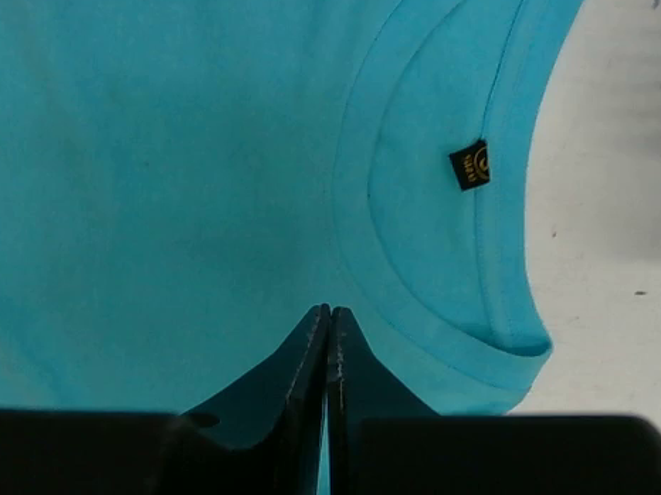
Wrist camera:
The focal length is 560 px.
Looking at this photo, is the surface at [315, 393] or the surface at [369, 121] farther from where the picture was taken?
The surface at [369, 121]
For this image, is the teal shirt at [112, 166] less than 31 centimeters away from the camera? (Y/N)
Y
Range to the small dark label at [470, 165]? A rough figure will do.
Roughly 22 centimeters
